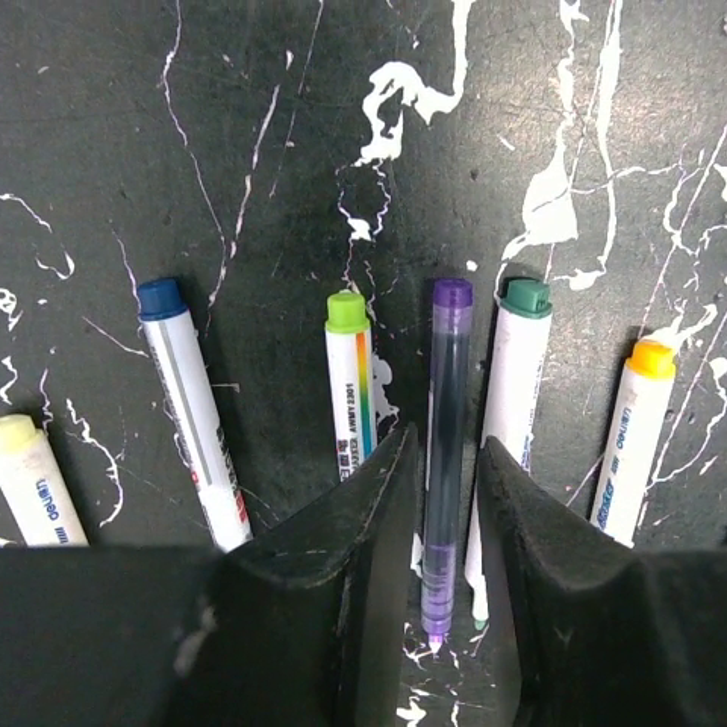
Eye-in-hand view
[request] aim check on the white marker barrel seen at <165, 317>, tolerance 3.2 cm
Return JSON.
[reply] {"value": false}
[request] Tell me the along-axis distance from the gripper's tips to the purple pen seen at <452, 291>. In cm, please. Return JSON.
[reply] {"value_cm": 2.1}
